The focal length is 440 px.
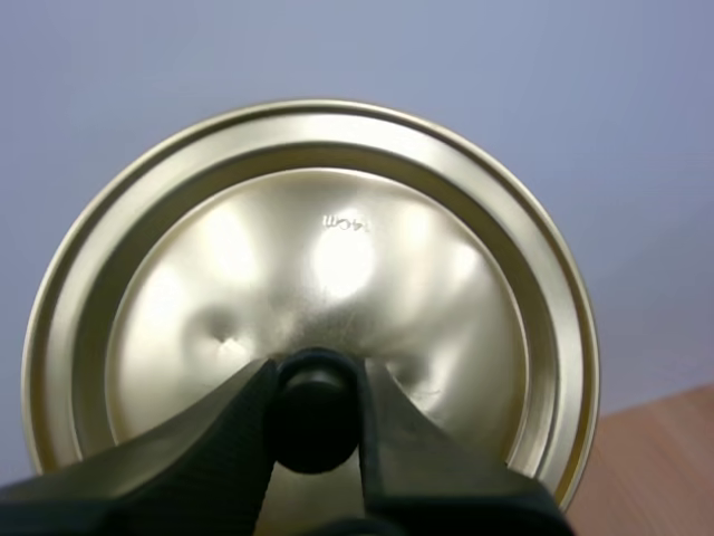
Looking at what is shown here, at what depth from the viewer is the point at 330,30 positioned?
26.7cm

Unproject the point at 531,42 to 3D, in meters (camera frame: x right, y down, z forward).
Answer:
(0.103, -0.138, 0.265)

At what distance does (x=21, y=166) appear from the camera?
28.1 cm

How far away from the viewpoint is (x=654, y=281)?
1.184ft

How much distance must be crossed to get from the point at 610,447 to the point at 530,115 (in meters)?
0.415

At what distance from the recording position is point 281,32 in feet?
0.876

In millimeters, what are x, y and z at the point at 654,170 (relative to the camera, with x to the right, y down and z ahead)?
(200, -67, 297)

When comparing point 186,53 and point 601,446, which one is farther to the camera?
point 601,446

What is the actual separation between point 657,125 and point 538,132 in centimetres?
8.1

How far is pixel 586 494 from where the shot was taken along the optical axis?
462mm

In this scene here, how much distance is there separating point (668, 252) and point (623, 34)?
0.176 meters

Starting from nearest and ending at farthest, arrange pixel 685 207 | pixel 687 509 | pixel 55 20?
pixel 55 20
pixel 685 207
pixel 687 509

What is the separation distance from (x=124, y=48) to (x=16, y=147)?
0.321ft

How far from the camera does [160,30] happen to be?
26.1cm

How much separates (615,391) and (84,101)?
1.765 feet

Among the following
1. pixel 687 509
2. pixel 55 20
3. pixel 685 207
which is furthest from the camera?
pixel 687 509

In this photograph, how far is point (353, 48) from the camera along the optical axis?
0.269 metres

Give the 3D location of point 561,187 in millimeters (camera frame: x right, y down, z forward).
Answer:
(134, -54, 294)

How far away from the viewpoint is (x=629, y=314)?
37.9 cm

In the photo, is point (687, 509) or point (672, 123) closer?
point (672, 123)

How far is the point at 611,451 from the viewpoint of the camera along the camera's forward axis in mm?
492

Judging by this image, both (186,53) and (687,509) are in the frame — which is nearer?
(186,53)

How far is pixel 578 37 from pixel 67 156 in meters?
0.335
